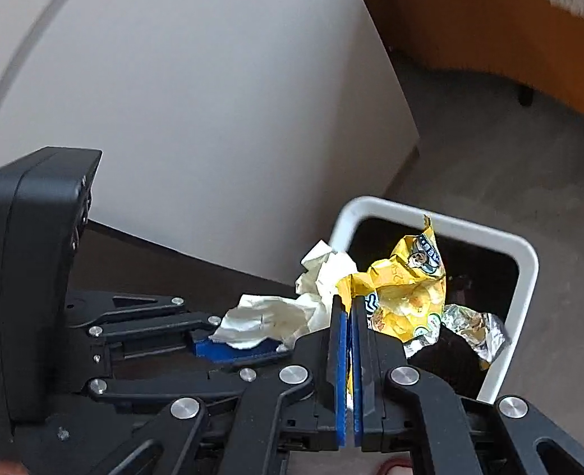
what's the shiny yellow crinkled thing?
a crumpled wrapper

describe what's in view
A black gripper is holding crumpled trash, including a yellow wrapper and a white paper-like piece, over a white-rimmed bin on a grey floor beside a pale panel.

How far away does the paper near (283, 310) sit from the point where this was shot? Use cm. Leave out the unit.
16.1

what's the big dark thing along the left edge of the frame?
part of the black gripper

